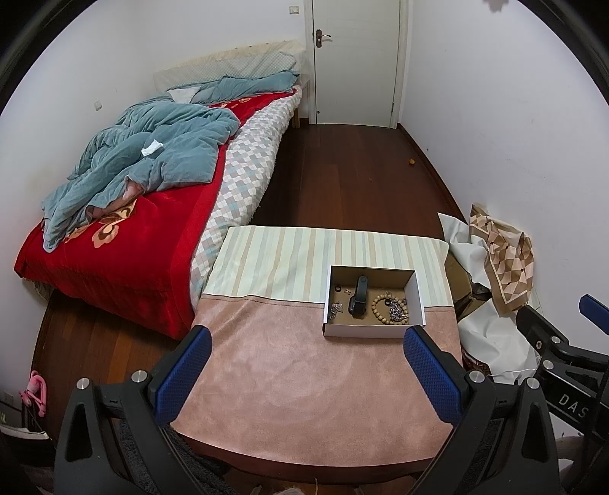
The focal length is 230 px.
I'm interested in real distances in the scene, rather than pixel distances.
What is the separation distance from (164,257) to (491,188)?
1310 millimetres

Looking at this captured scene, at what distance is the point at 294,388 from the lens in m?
0.357

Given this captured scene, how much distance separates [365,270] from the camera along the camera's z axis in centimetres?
42.9

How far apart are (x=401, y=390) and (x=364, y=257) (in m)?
0.298

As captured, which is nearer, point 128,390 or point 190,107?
point 128,390

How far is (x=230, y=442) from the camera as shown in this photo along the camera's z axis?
0.954 feet

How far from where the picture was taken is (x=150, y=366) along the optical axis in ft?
2.434

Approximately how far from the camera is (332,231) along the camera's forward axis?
573 mm

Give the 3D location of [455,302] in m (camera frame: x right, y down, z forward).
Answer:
(0.587, 0.175, 0.772)

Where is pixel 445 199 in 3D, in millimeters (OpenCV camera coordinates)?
(914, -387, 1297)

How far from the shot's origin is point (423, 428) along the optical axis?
29.0 cm

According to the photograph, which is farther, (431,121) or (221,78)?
(221,78)

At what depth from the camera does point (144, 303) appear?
1.711 ft

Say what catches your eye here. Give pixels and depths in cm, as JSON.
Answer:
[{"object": "white cardboard box", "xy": [371, 330], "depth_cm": 37.2}, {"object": "table", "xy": [289, 385], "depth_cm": 36.1}]

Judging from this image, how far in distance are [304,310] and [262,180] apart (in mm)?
492

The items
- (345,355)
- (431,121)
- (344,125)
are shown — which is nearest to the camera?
(345,355)

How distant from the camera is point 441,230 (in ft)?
3.784

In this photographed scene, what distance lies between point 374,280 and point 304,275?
147 mm
